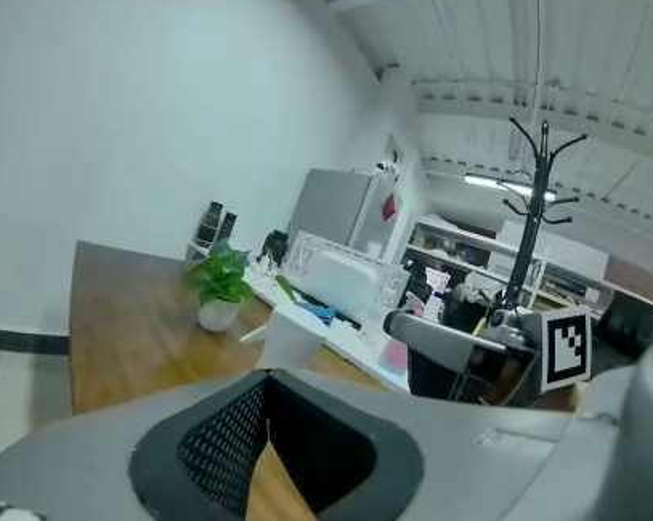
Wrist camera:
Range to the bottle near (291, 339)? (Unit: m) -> About 0.22 meters
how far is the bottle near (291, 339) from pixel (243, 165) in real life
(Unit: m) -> About 1.22 meters
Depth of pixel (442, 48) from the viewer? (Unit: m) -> About 1.56 meters
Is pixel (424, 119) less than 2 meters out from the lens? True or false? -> False
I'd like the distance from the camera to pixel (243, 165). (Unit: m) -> About 1.21 meters
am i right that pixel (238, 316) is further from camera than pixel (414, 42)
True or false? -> False
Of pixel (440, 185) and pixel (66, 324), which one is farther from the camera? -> Pixel (440, 185)
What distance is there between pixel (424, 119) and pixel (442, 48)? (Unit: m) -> About 0.90 meters
